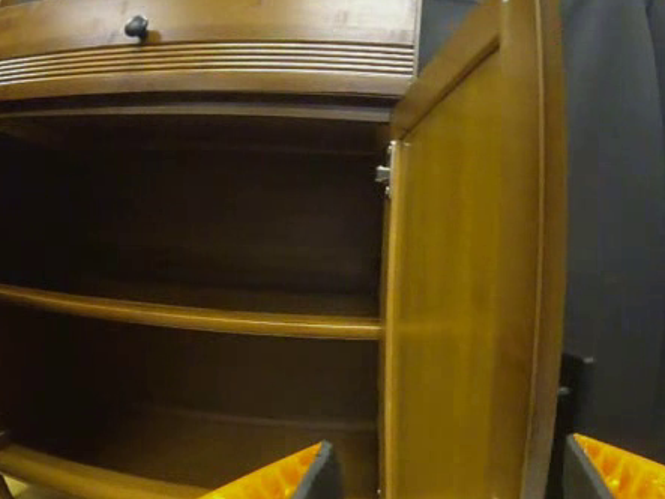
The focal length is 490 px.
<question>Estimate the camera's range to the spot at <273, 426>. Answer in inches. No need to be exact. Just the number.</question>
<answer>24</answer>
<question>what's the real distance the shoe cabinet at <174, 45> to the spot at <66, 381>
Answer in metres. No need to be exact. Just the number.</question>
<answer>0.55</answer>
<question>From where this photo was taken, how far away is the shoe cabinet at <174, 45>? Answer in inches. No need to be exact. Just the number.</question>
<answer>14</answer>
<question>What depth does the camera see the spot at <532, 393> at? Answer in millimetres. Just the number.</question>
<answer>121</answer>
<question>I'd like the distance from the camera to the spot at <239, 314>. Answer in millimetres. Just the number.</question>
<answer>399</answer>
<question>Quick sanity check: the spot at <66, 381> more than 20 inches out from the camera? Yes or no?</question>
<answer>yes</answer>
